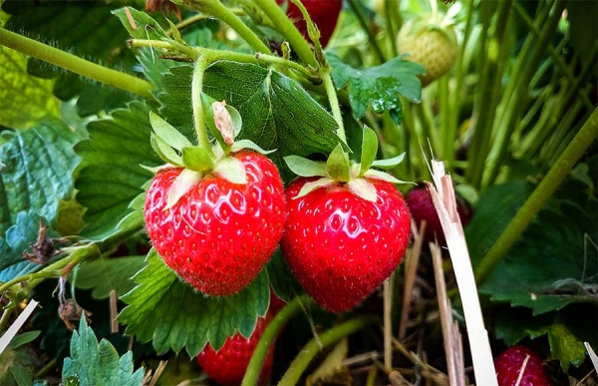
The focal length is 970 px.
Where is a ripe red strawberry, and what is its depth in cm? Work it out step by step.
Position in the image: (218, 225)
Edges: (158, 252), (283, 194)
Apparent size = √((283 - 158)² + (252 - 194)²) = 138 px
Actual size ≈ 3.3 cm
Distance = focal length · actual size / apparent size = 970 · 3.3 / 138 = 23.2 cm
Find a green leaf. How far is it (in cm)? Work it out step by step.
Position in the image: (256, 107)
Edges: (164, 79), (338, 139)
Apparent size = √((338 - 164)² + (139 - 79)²) = 184 px
Actual size ≈ 4.9 cm
Distance = focal length · actual size / apparent size = 970 · 4.9 / 184 = 25.8 cm
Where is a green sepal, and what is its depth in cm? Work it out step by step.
Position in the image: (212, 123)
Edges: (201, 93), (233, 137)
Apparent size = √((233 - 201)² + (137 - 93)²) = 54 px
Actual size ≈ 1.3 cm
Distance = focal length · actual size / apparent size = 970 · 1.3 / 54 = 23.4 cm
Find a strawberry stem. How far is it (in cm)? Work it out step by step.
Position in the image: (198, 105)
Edges: (199, 56), (212, 158)
Apparent size = √((212 - 199)² + (158 - 56)²) = 103 px
Actual size ≈ 2.4 cm
Distance = focal length · actual size / apparent size = 970 · 2.4 / 103 = 22.6 cm
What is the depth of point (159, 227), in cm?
23.4
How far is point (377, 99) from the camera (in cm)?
28.0
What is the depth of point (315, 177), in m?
0.26
